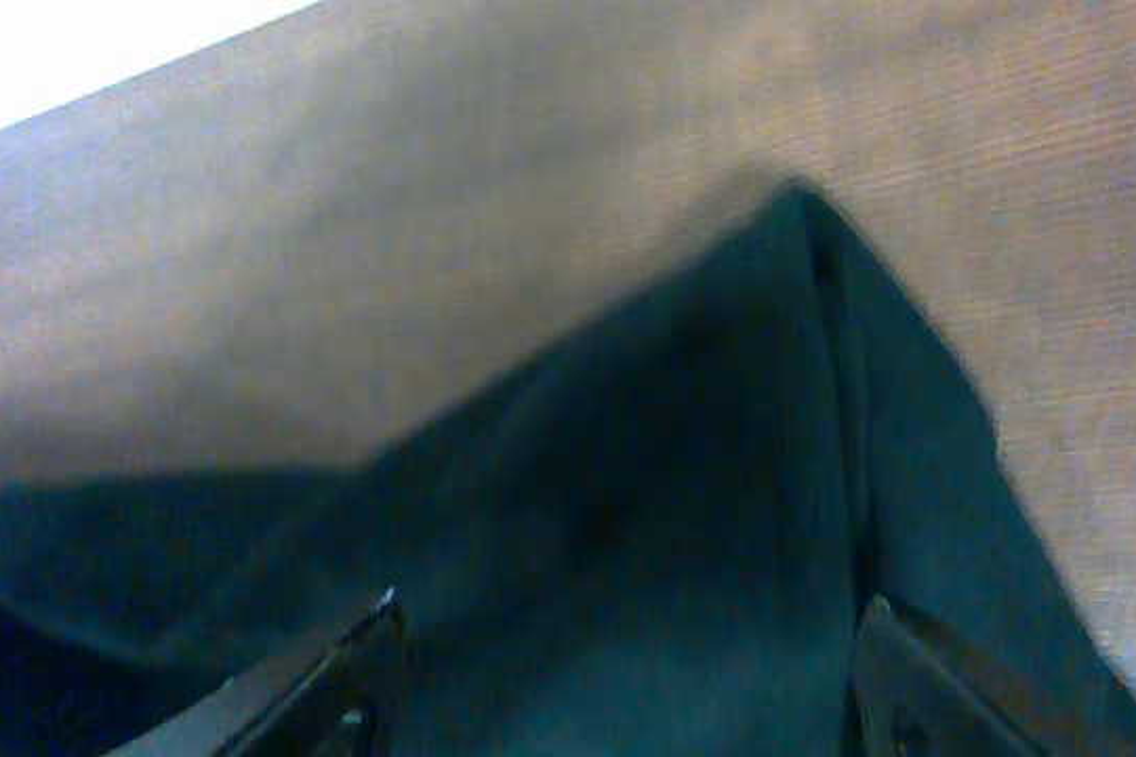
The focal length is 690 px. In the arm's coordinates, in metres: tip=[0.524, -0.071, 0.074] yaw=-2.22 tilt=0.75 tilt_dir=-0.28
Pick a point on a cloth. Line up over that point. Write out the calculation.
Cloth: at (640, 526)
Spot straight below the gripper: (737, 598)
Gap right in the image ≈ -0.026 m
Gap up in the image ≈ 0.018 m
Image right, in the arm's axes = (cos(yaw), sin(yaw)) = (cos(-2.22), sin(-2.22)) = (-0.605, -0.797)
Image up, in the arm's axes = (-sin(yaw), cos(yaw)) = (0.797, -0.605)
Move = gap right × image right + gap up × image up = -0.026 × (-0.605, -0.797) + 0.018 × (0.797, -0.605) = (0.030, 0.010) m
Goal = tip + move = (0.524, -0.071) + (0.030, 0.010) = (0.554, -0.061) m
Distance to move = √(0.030² + 0.010²) = 0.032 m
Lined up before the move (within 0.02 m)? 0.032 ≥ 0.02, so no
